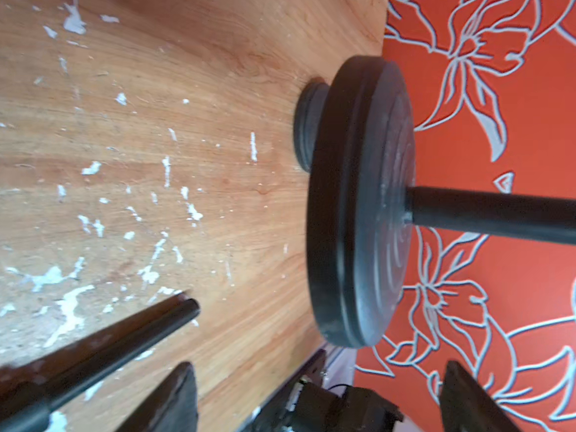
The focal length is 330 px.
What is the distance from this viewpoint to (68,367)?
0.729 feet

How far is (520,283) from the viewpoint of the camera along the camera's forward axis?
1.985 ft

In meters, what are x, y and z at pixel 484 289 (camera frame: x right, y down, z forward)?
(0.393, 0.136, 0.640)

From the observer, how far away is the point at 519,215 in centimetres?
12.0

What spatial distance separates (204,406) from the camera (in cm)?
34.1

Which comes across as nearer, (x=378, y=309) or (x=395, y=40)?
(x=378, y=309)

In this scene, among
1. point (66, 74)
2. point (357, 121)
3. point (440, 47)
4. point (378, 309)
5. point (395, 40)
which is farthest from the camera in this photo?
point (395, 40)

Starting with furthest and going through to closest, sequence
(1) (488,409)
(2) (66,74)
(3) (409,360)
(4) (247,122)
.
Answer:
1. (3) (409,360)
2. (4) (247,122)
3. (2) (66,74)
4. (1) (488,409)

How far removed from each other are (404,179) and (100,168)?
18.1cm

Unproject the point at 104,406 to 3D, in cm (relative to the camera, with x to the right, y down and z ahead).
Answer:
(-12.3, 12.0, 24.9)

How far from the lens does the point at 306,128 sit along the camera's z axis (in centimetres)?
38.8

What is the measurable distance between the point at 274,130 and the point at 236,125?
0.207 feet

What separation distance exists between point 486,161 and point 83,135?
66.0 cm

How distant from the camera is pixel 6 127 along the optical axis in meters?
0.172

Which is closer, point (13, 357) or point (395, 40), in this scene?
point (13, 357)

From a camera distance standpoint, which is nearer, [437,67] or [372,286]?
[372,286]

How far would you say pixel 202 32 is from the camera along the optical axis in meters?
0.257

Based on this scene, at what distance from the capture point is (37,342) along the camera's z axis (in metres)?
0.205

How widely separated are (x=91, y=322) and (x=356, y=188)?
0.205 metres

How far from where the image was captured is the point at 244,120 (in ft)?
1.042

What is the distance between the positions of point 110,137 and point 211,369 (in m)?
0.226

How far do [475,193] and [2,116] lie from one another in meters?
0.220

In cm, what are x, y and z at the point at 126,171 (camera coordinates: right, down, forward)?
(-10.5, -2.8, 22.8)
